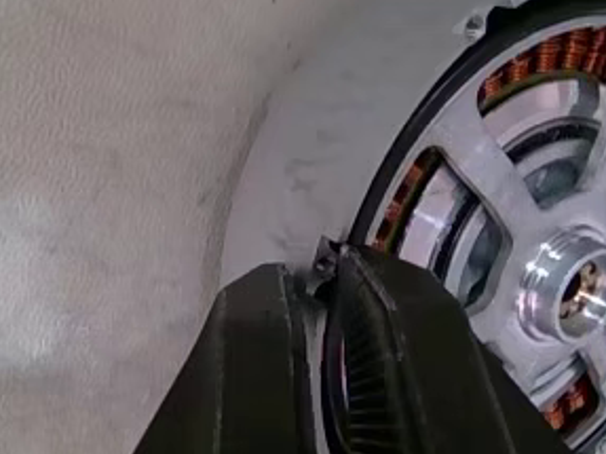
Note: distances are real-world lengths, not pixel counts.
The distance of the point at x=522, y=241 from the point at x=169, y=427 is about 7.5 centimeters.
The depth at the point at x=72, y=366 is 11.7 centimeters.
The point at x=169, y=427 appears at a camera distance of 6.8 centimeters.
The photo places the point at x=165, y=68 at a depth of 11.0 centimeters.
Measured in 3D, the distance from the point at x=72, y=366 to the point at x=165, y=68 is 4.4 centimeters.
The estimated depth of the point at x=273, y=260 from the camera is 11.6 centimeters.
